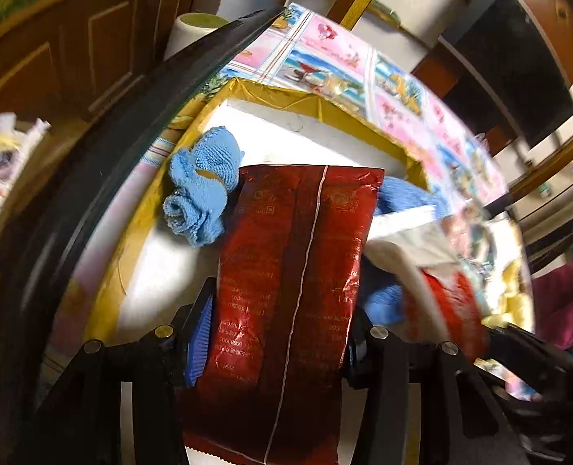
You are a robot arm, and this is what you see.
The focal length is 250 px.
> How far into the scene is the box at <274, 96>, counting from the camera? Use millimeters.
About 174 mm.
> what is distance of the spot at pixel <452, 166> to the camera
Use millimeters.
It's roughly 354 mm from the lens.
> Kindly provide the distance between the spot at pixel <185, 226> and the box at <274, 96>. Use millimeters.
I get 128 mm.
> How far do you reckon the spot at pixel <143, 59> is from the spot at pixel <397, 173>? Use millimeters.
Around 1328 mm, point to point.
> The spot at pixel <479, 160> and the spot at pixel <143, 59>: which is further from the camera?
I'd go with the spot at pixel <143, 59>.
